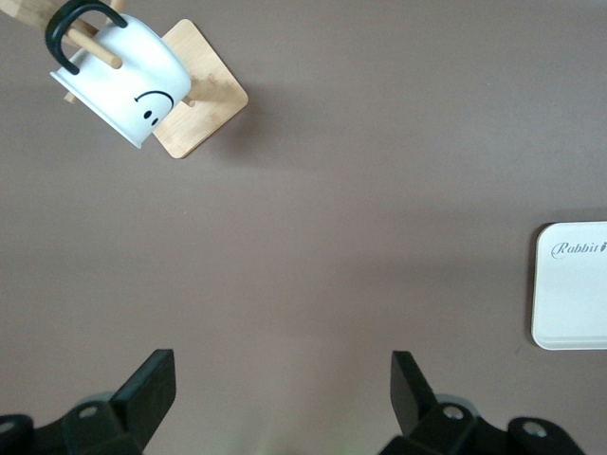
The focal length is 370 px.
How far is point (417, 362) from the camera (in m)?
0.652
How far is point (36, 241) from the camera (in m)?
0.652
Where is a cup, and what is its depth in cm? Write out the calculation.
Location: (134, 95)
Opposite edges: (82, 100), (145, 25)
Size in pixels = sqrt((145 - 82)^2 + (100 - 25)^2) = 98 px
Physical size: about 8.7 cm
Distance = focal length * physical size / size in pixels = 370 * 8.7 / 98 = 32.8 cm
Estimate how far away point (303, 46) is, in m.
0.577
